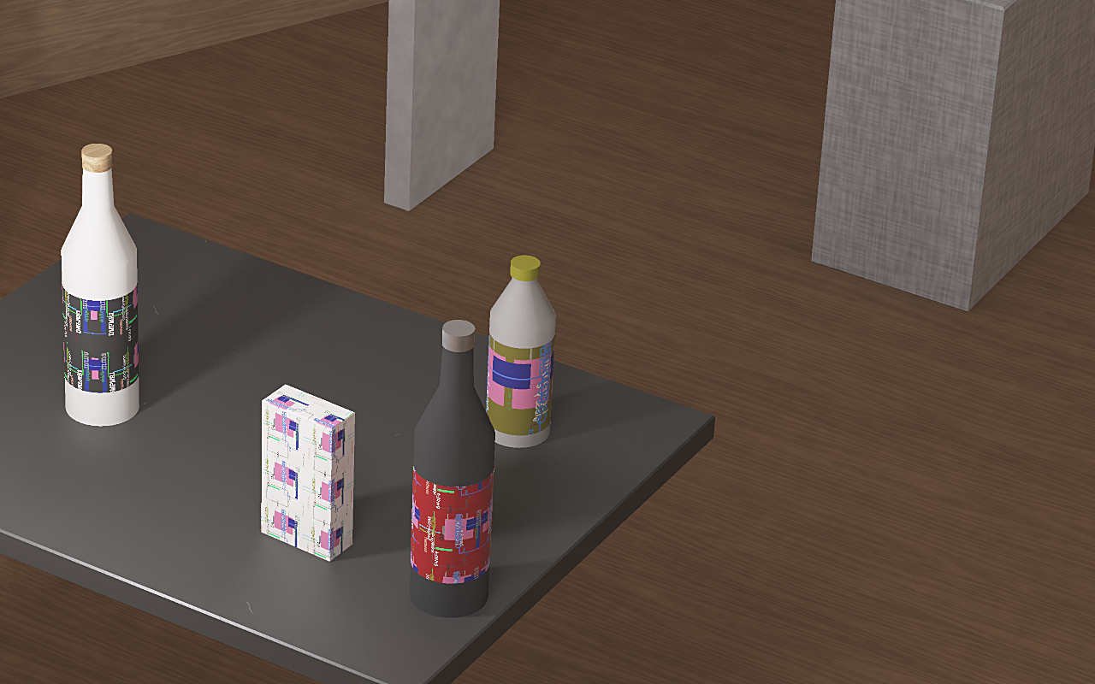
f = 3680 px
How far does the box seen at (307, 472) lie from the point of view of this shot? Tell me briefly.

Roughly 3.55 metres.

please estimate depth for the surface at (281, 671)
Tell me briefly.

4.71 metres from the camera.

Compare the depth of the surface at (344, 509) and the surface at (535, 610); which is closer to the camera? Tell me briefly.

The surface at (344, 509).

At what distance from the camera does the bottle seen at (452, 487) appear? Answer in a sentence.

Its depth is about 3.44 metres.

farther from camera: the surface at (778, 382) or the surface at (69, 315)? Answer in a sentence.

The surface at (778, 382) is more distant.

